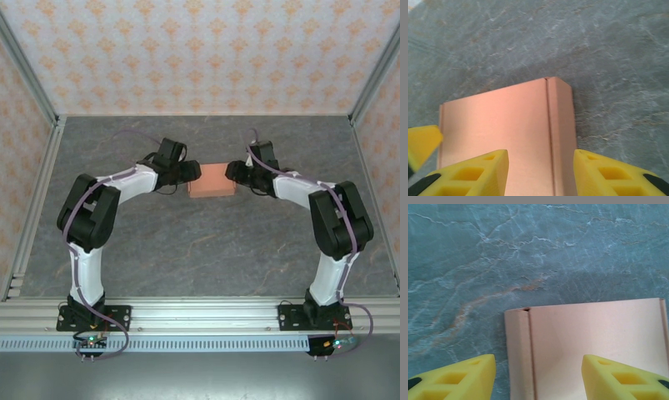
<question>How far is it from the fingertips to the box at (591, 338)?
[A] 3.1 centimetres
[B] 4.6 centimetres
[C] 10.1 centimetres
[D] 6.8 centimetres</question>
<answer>B</answer>
